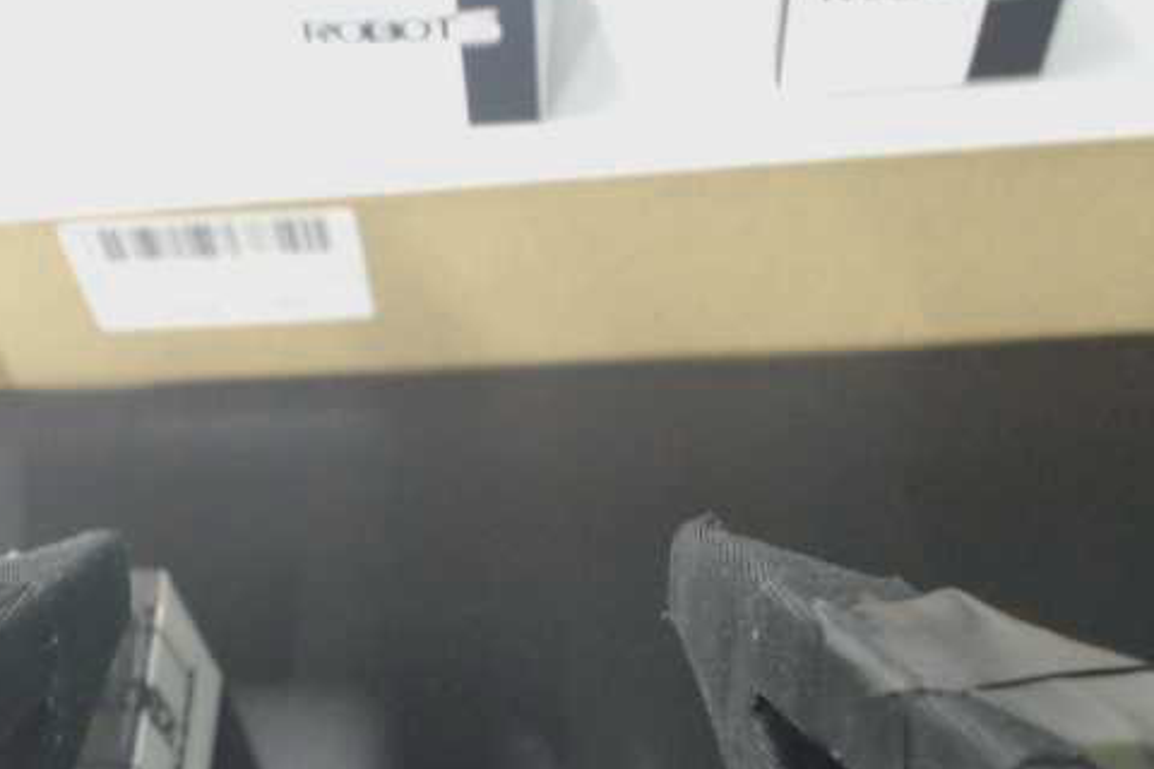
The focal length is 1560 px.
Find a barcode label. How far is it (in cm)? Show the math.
Position in the image: (253, 265)
Edges: (78, 278), (363, 263)
Span in pixels = √((363 − 78)² + (278 − 263)²) = 285 px
Physical span ≈ 6.9 cm
Distance = focal length × physical span / span in pixels = 1560 × 6.9 / 285 = 37.8 cm
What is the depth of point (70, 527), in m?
0.39
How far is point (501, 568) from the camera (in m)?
0.37
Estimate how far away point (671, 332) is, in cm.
38.9
